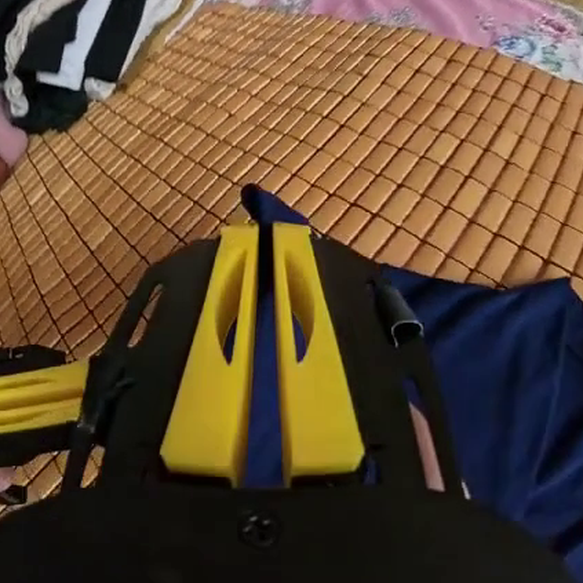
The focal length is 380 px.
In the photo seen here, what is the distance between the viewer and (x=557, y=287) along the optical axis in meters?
0.24

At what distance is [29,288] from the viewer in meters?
0.38

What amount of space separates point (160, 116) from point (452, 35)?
394mm

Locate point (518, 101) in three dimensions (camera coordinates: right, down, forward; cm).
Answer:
(23.5, -18.0, 32.1)

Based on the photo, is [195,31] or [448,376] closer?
[448,376]

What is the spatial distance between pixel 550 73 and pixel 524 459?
383mm

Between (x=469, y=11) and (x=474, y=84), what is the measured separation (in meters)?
0.17

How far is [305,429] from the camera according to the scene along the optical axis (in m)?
0.07

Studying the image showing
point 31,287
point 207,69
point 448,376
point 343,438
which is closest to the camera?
point 343,438

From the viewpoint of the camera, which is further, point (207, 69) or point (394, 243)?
point (207, 69)

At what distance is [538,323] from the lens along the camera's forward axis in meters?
0.23

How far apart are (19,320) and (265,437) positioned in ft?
1.00

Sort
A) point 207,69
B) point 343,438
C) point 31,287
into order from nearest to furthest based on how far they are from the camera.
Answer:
point 343,438 → point 31,287 → point 207,69

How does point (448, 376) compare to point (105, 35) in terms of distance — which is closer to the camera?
point (448, 376)

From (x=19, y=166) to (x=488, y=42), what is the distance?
71.0 cm

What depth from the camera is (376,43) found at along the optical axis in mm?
399

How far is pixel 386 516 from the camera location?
0.05 meters

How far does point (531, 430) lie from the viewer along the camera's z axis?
0.713 ft

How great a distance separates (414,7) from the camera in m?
0.43

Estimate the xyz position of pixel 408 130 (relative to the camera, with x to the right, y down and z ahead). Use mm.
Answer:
(114, -149, 337)

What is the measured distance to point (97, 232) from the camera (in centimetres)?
39.2

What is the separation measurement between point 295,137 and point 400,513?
0.36 metres

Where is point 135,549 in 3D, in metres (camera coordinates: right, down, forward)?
(-0.021, 0.037, 0.046)
